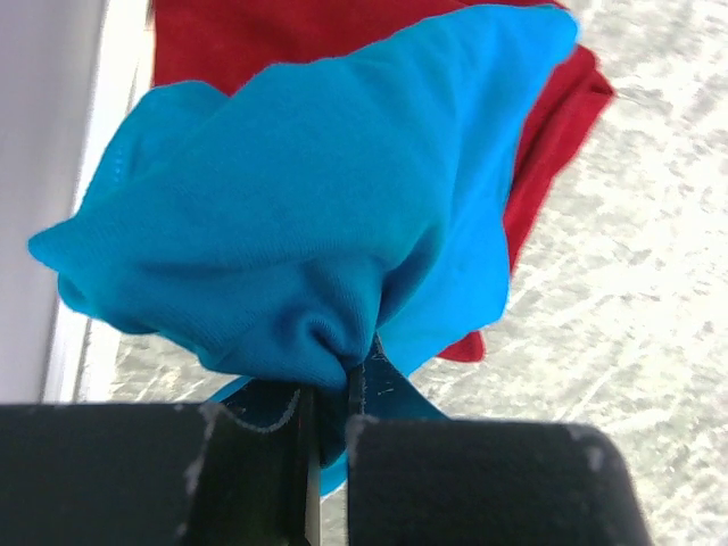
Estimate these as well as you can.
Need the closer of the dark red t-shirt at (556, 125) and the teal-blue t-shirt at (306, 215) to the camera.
The teal-blue t-shirt.
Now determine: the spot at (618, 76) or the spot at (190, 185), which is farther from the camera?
The spot at (618, 76) lies farther out.
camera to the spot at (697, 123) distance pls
The depth is 31.6 cm.
